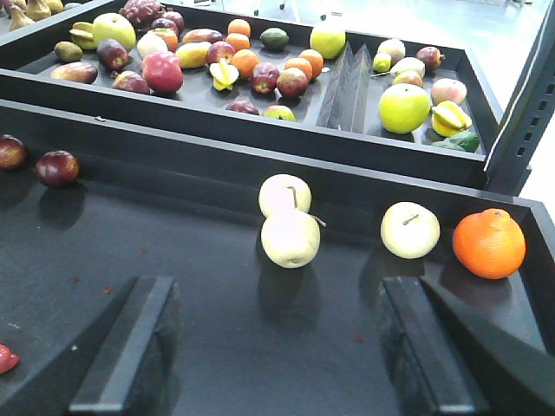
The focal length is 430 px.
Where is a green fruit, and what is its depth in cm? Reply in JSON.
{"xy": [274, 38], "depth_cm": 133.5}
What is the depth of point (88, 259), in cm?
59.1
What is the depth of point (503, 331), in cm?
8.9
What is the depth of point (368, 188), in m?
0.710
